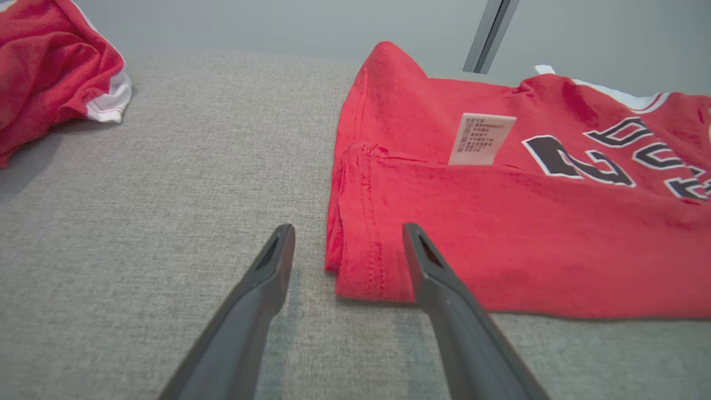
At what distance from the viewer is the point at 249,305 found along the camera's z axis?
0.227 feet

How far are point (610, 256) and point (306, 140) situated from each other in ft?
0.59

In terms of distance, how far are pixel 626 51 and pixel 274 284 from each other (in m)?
0.87

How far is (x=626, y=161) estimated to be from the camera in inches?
7.76

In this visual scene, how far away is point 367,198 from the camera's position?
0.445ft

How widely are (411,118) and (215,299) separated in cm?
15.9

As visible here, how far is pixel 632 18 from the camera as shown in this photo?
0.52 m

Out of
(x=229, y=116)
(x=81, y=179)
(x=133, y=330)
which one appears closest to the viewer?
(x=133, y=330)

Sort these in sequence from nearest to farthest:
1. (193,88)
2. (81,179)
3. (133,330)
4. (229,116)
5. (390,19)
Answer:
(133,330)
(81,179)
(229,116)
(193,88)
(390,19)

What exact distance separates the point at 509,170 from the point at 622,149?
0.14 m

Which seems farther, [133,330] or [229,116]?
[229,116]

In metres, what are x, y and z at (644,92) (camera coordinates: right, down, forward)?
(0.724, -0.247, 0.640)

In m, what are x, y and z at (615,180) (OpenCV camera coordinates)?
(0.177, -0.007, 0.178)

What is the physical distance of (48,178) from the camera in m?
0.15

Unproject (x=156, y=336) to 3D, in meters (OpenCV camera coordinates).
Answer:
(-0.074, 0.055, 0.100)

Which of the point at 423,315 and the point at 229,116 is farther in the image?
the point at 229,116

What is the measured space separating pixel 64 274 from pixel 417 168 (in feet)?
0.56

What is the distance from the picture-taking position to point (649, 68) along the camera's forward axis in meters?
0.60

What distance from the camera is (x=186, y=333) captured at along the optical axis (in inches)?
4.02

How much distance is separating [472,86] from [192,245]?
261 mm

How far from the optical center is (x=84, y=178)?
0.484 ft

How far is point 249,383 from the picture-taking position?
63 mm

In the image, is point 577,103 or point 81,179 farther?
point 577,103
